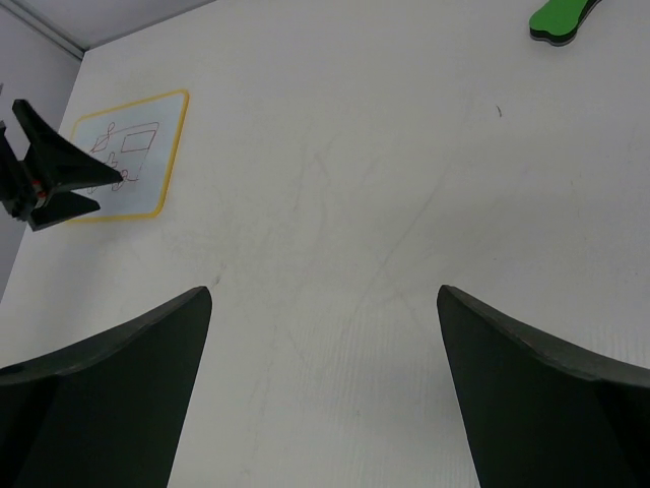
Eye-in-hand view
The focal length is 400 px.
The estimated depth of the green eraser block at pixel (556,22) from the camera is 0.356 metres.
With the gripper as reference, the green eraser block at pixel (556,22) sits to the right.
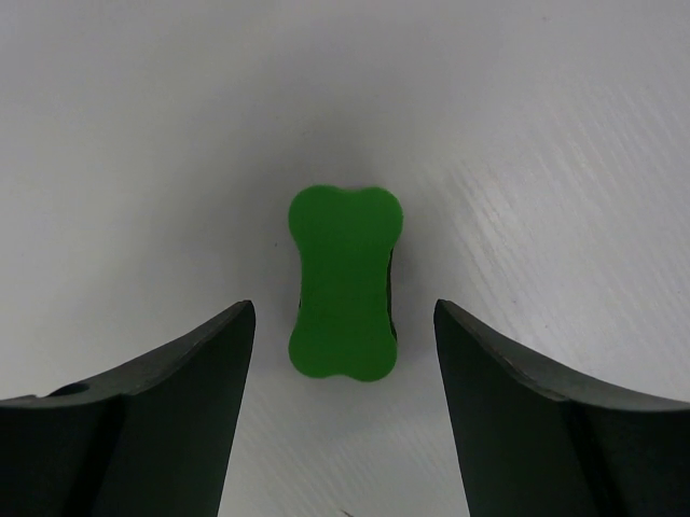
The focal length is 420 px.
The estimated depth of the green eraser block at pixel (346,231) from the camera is 0.150 metres.
